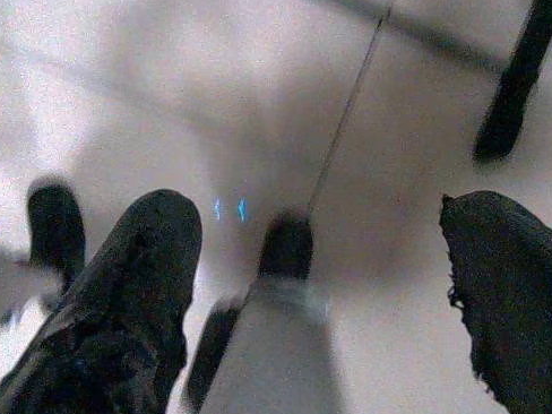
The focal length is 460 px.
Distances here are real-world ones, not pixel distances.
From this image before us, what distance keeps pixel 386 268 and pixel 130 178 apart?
0.374 meters

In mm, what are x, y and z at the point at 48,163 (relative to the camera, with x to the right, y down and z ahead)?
(-307, -59, 627)

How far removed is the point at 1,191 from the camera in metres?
0.632

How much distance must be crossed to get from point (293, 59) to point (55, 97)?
0.320 metres

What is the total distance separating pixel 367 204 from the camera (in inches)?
24.98

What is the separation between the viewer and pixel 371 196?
2.077 feet

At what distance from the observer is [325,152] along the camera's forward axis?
0.625 meters

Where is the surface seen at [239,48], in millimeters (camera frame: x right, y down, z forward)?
(-48, -211, 600)

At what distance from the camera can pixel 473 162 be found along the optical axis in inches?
24.39

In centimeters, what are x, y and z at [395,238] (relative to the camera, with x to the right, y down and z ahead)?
(16.7, 4.3, 63.8)

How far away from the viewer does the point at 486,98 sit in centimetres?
60.2

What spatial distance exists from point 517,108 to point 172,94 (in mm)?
464

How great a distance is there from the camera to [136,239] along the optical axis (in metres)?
0.080

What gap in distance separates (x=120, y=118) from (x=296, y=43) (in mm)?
256

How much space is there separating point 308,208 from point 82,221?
0.311 m

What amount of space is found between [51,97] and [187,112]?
181 mm

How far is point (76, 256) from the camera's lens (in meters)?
0.638

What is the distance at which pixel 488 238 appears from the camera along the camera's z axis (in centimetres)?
8.6
